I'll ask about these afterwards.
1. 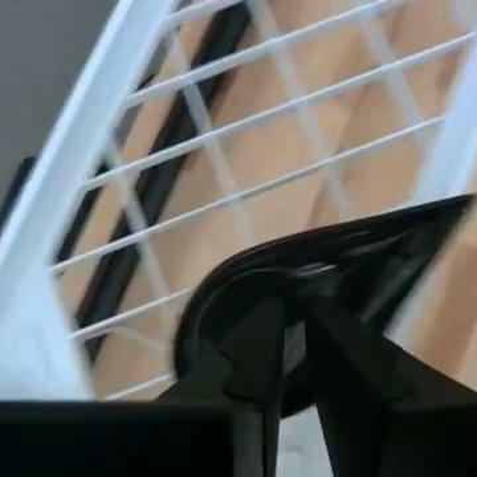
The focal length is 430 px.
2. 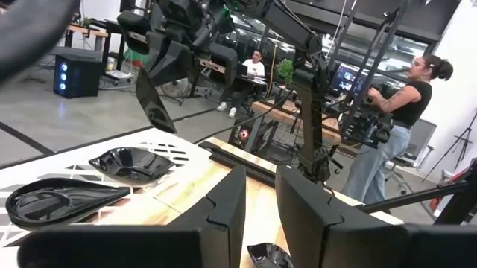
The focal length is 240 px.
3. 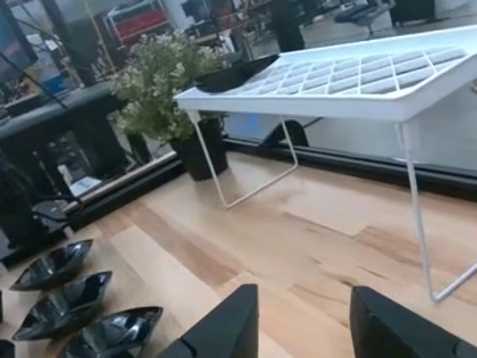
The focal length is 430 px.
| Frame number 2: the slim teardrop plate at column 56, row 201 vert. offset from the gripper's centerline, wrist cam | Down by 9 centimeters |
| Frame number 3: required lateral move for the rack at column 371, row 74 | Right |
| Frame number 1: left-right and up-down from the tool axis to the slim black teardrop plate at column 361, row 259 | Right by 2 centimeters / up by 1 centimeter |
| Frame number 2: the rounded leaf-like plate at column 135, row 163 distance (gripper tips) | 28 centimeters |
